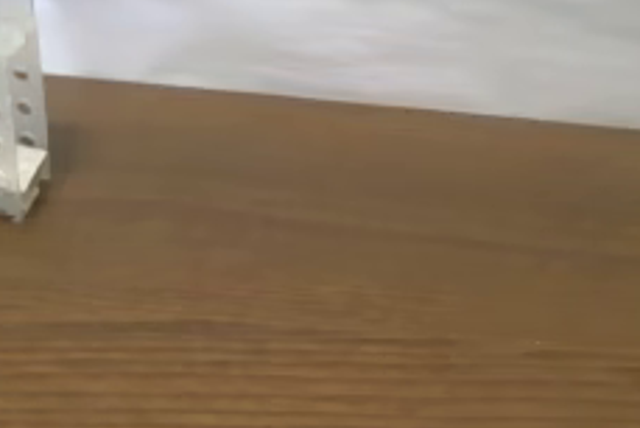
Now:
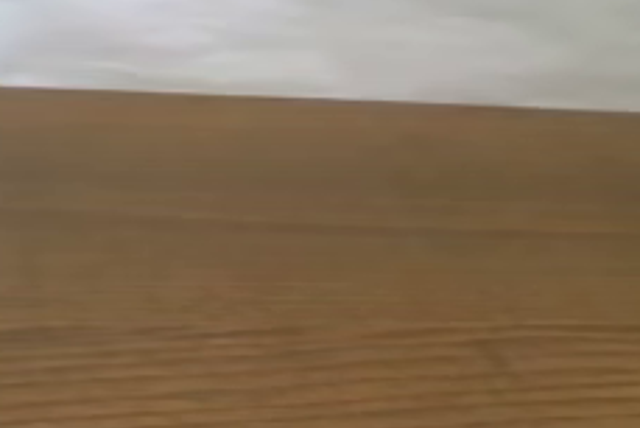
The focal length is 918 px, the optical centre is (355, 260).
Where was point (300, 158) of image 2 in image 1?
[450, 172]
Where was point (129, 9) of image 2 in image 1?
[291, 17]
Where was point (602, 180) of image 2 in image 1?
out of view
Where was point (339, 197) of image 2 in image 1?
[489, 213]
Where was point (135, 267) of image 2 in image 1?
[291, 269]
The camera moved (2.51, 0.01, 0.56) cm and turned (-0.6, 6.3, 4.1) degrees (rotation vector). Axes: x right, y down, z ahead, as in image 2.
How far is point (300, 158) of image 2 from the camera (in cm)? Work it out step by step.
Match in image 1: (450, 172)
Lens distortion: small
Without the rotation = (450, 172) rotated by (0.6, -6.3, -4.1) degrees = (342, 160)
Parallax in x = 342 − 300 = 42 px
Pixels from centre = 342 − 355 = -13 px
Depth = (focal length × move right − pixels from centre × move ahead) ÷ parallax = (918 × 2.51 − (-13) × 0.56) ÷ 42 = (2304.18 − (-7.28)) ÷ 42 = 2311.46 ÷ 42 = 55.0 cm
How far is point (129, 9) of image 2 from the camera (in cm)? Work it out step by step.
Match in image 1: (291, 17)
Lens distortion: small
Without the rotation = (291, 17) rotated by (0.6, -6.3, -4.1) degrees = (170, 12)
Parallax in x = 170 − 129 = 41 px
Pixels from centre = 170 − 355 = -185 px
Depth = (focal length × move right − pixels from centre × move ahead) ÷ parallax = (918 × 2.51 − (-185) × 0.56) ÷ 41 = (2304.18 − (-103.6)) ÷ 41 = 2407.78 ÷ 41 = 58.7 cm
